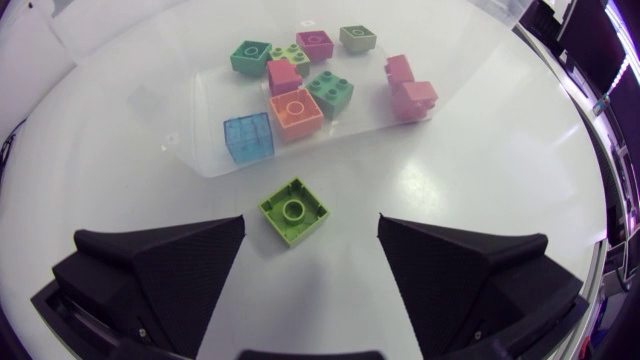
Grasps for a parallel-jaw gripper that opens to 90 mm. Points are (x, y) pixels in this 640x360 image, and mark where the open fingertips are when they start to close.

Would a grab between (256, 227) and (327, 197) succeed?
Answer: Yes

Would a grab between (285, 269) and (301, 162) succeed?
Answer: No

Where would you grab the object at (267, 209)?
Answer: [[239, 202], [350, 221]]

